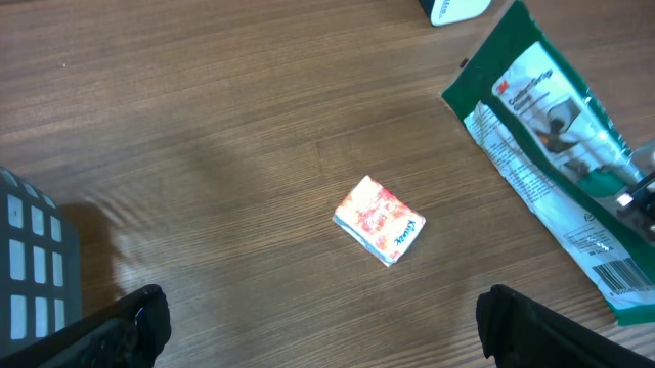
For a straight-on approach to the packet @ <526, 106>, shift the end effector 0.17 metres to the right and 0.01 metres up.
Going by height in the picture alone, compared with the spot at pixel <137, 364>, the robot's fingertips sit higher.
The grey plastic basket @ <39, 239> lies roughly 0.27 metres from the fingertips.
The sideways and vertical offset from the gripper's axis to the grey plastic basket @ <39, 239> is 0.22 metres to the left and 0.08 metres down.
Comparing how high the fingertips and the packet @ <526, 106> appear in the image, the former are lower.
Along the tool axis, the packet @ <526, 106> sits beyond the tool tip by 0.21 metres.
